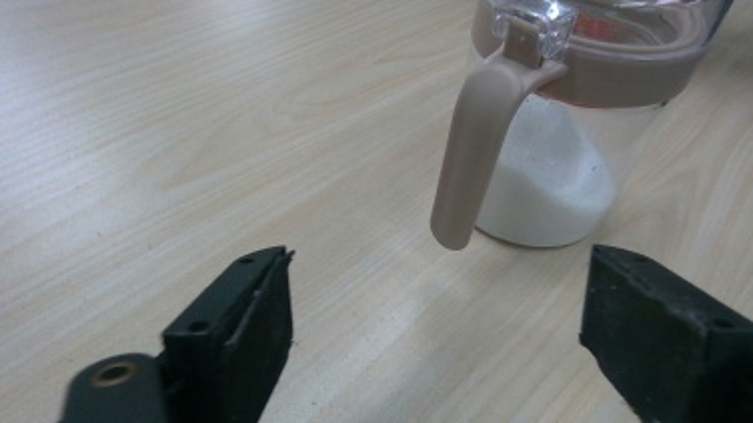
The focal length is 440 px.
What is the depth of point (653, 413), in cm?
7.8
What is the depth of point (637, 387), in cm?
8.3
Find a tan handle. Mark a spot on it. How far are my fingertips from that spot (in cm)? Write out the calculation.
Where the fingertips would meet: at (441, 269), depth ~ 11.4 cm
Tan handle: at (503, 81), depth ~ 12.4 cm
Forward = object depth - fingertip depth = 12.4 - 11.4 = 1.0 cm
Right of the fingertips ~ 1.9 cm
Down from the fingertips ~ -5.3 cm
Straight-line distance = sqrt(forward**2 + right**2 + down**2) = sqrt(1.0**2 + 1.9**2 + (-5.3)**2) = 5.7 cm
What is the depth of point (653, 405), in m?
0.078
